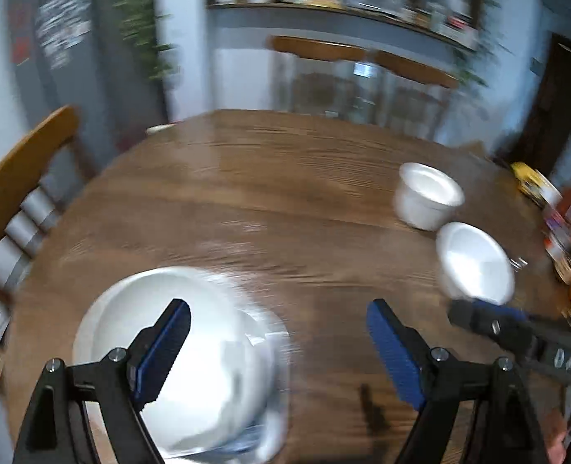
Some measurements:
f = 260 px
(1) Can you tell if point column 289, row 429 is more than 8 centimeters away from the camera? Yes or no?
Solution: yes
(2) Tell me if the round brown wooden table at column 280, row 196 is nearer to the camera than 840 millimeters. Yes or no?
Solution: yes
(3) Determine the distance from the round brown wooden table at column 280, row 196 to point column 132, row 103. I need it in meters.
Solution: 1.059 meters
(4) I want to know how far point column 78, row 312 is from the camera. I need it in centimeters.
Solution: 21.1 centimeters
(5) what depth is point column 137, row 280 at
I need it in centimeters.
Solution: 17.8 centimeters
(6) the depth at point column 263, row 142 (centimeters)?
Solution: 45.0 centimeters
